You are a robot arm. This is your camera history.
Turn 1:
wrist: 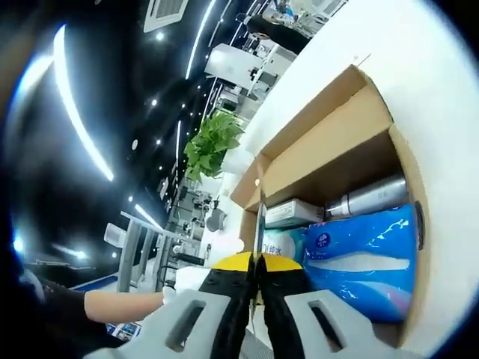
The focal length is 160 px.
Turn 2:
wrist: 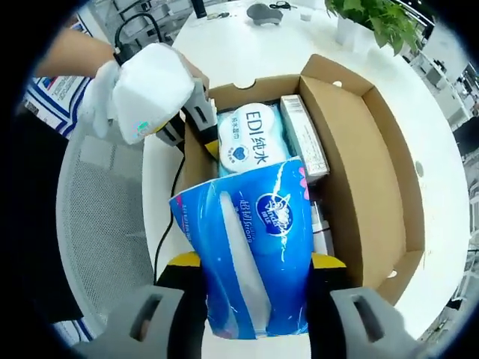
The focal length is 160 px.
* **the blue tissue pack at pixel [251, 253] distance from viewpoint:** 7.7 centimeters
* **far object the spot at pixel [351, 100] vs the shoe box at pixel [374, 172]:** the spot at pixel [351, 100]
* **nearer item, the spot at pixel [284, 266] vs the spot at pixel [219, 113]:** the spot at pixel [284, 266]
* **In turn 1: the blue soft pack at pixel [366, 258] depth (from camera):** 9.7 centimeters
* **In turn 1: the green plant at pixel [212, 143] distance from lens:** 66.9 centimeters
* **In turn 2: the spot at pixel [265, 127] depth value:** 18.0 centimeters
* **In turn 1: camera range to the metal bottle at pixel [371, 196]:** 13.6 centimeters
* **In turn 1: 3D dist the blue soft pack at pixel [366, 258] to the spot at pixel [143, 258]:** 373.3 centimeters
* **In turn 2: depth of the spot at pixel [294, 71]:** 28.1 centimeters
